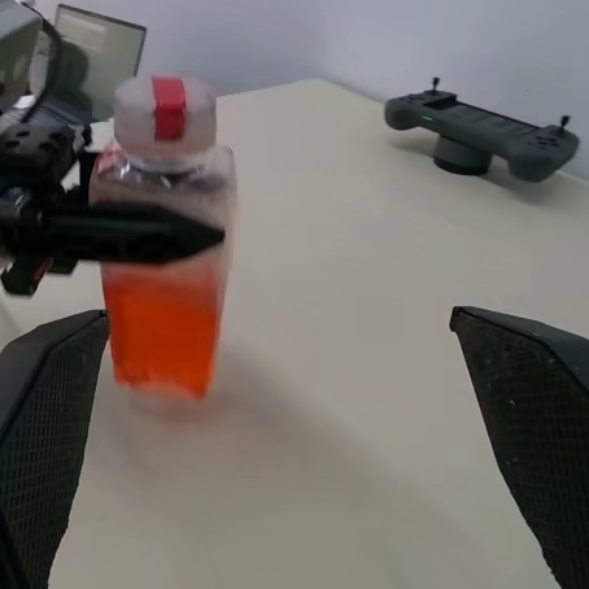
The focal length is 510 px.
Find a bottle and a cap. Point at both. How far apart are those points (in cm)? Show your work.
Bottle: at (164, 160), depth ≈ 19.7 cm
Cap: at (164, 114), depth ≈ 18.4 cm
Difference in the image plane ≈ 1.4 cm
Depth difference = 19.7 - 18.4 = 1.3 cm
Total distance = sqrt(difference in the image plane^2 + depth difference^2) = sqrt(1.4^2 + 1.3^2) = 1.9 cm
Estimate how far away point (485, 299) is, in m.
0.393
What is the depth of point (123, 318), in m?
0.238
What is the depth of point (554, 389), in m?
0.072
